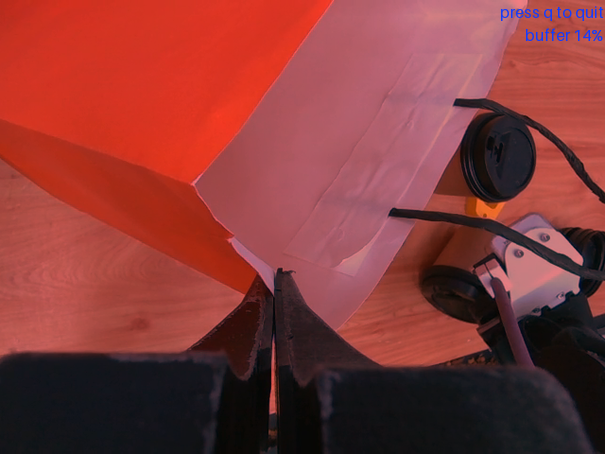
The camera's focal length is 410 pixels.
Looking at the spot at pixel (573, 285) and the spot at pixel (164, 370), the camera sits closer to the spot at pixel (164, 370).
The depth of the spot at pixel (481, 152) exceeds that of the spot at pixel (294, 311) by 11.3 in.
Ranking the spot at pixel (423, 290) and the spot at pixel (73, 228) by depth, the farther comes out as the spot at pixel (423, 290).
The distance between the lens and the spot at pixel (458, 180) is 16.3 in.
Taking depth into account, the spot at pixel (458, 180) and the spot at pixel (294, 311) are 13.9 in apart.
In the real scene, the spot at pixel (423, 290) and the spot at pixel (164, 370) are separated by 18.5 in, point to point.
